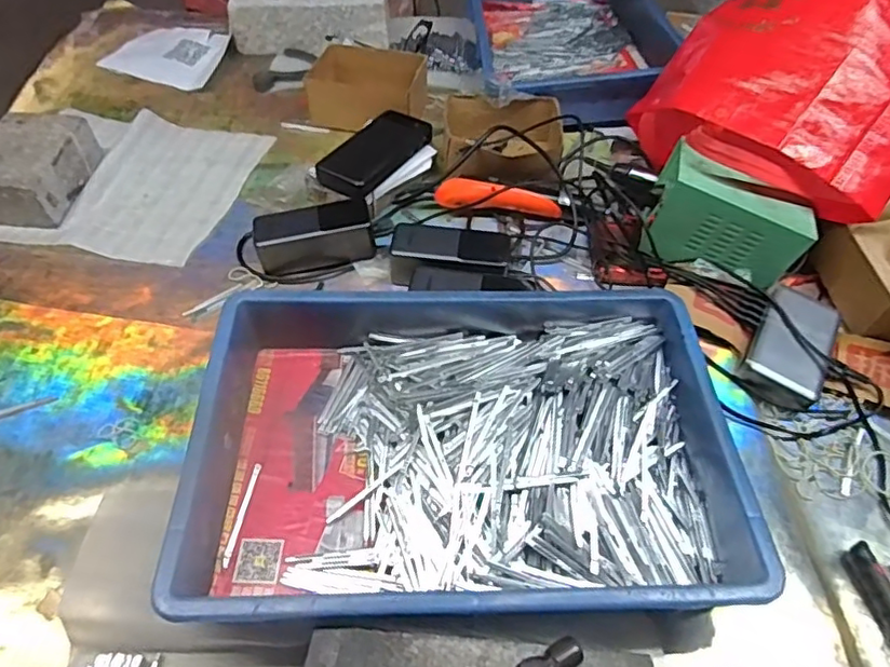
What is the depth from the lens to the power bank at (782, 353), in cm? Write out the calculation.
Opposite edges: (812, 297), (768, 402)
Actual size across the line of sight ≈ 11.8 cm
Size in the image = √((812 − 768)² + (402 − 297)²) = 114 px
Focal length ≈ 620 px
Depth = focal length × actual size / size in the image = 620 × 11.8 / 114 = 64.2 cm
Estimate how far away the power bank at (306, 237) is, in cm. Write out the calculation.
Opposite edges: (254, 248), (371, 227)
Actual size across the line of sight ≈ 13.4 cm
Size in the image = √((371 − 254)² + (248 − 227)²) = 119 px
Depth = focal length × actual size / size in the image = 620 × 13.4 / 119 = 69.8 cm
